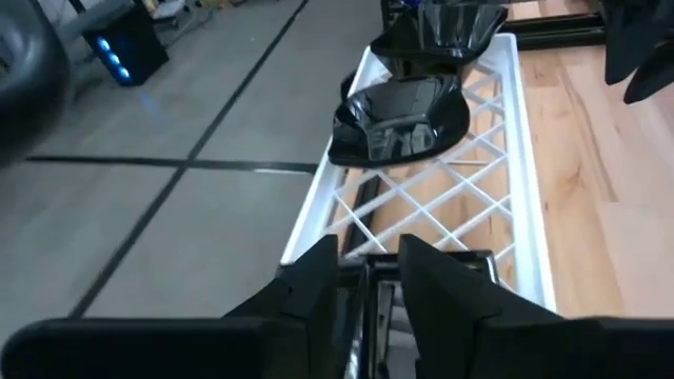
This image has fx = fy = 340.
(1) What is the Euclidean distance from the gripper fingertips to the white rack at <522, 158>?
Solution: 0.158 metres
